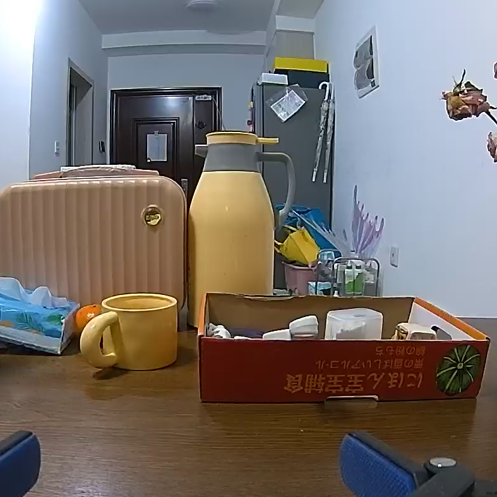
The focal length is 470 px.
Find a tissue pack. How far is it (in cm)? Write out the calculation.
Location: (16, 315)
Edges: (15, 344), (30, 289)
Span in pixels = sqrt((30 - 15)**2 + (344 - 289)**2) = 57 px
Real span ~ 7.8 cm
Distance from the camera = focal length * real span / span in pixels = 470 * 7.8 / 57 = 64.3 cm
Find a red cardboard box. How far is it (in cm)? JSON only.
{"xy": [237, 369], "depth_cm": 46.9}
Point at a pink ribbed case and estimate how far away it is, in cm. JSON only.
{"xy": [79, 235], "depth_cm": 69.6}
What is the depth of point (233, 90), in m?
4.551
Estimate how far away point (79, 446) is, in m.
0.391
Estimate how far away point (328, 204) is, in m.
3.179
